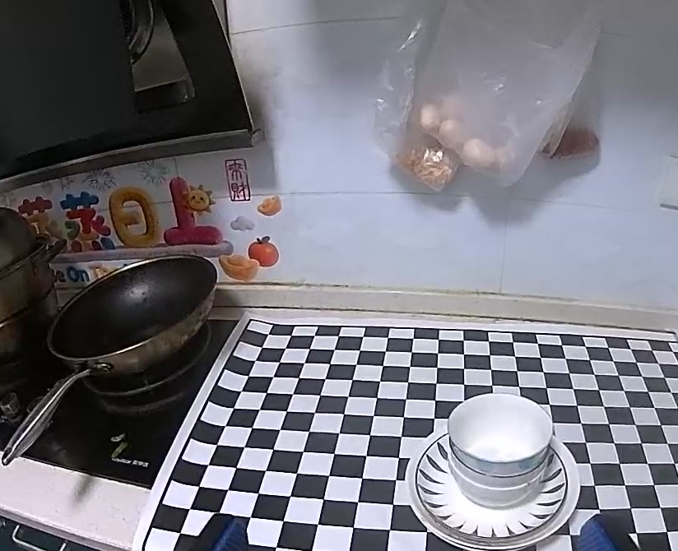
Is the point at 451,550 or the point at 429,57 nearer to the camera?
the point at 451,550

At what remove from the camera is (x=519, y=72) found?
0.613 meters

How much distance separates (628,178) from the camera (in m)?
0.701

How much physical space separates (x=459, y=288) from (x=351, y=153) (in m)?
0.304

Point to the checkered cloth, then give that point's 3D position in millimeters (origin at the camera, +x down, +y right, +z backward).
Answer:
[326, 415], at (196, -20, -689)

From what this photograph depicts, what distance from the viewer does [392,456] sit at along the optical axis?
60.9 centimetres

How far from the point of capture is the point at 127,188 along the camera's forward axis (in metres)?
0.931

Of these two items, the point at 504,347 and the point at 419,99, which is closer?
the point at 419,99

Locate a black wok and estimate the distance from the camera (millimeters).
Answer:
(132, 317), 875 millimeters

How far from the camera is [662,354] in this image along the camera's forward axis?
2.389 ft

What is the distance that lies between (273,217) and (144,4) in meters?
0.443

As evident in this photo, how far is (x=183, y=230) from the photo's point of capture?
3.119 feet

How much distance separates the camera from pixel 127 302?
0.881m

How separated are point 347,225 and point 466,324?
26.7 centimetres

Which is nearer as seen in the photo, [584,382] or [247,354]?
[584,382]

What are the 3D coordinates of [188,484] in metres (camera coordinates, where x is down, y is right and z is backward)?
(0.263, -0.206, -0.598)

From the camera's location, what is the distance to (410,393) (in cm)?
71.0

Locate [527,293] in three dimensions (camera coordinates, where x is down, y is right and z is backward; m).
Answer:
(0.025, 0.333, -0.848)

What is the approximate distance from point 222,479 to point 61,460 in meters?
0.285
